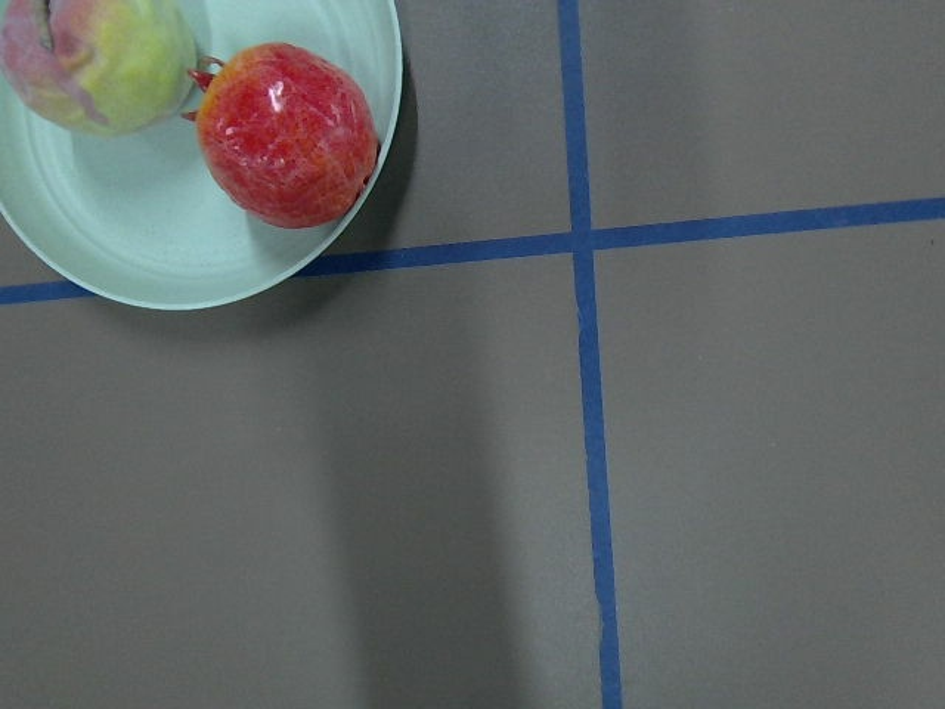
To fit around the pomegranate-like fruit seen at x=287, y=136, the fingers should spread 7.4cm.
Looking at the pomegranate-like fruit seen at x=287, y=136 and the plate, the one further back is the plate.
